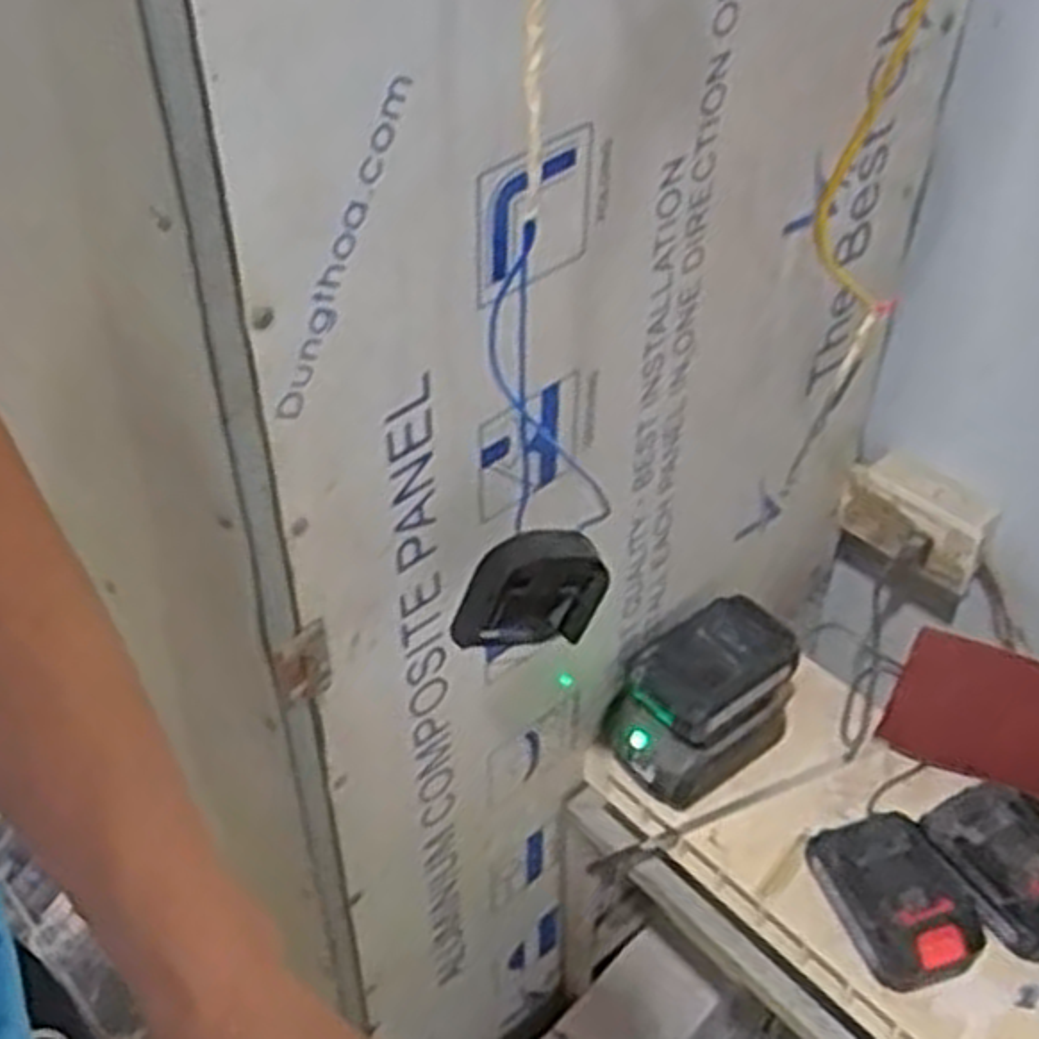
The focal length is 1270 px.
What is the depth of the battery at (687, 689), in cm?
96.4
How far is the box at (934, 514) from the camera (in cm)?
104.0
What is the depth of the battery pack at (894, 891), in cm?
87.0
